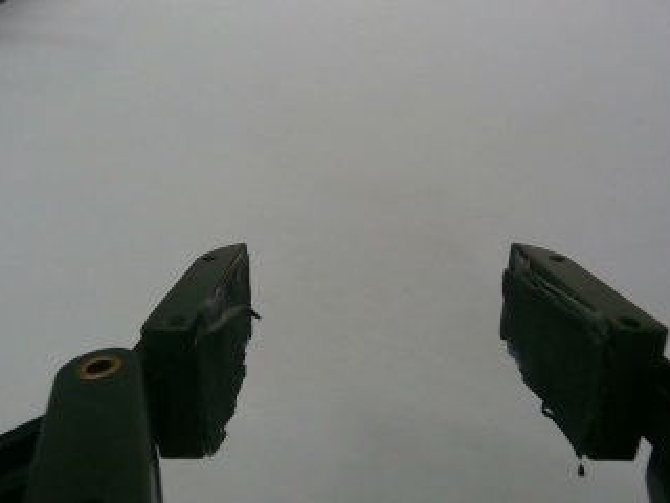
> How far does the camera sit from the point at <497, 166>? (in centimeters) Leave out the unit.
21.8
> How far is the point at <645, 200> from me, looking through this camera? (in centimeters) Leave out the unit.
19.8
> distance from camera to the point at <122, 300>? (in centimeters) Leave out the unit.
20.6
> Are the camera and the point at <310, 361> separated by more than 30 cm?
no
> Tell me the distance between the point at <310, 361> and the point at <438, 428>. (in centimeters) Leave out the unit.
5.3
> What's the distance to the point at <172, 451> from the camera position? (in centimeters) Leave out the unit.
7.3
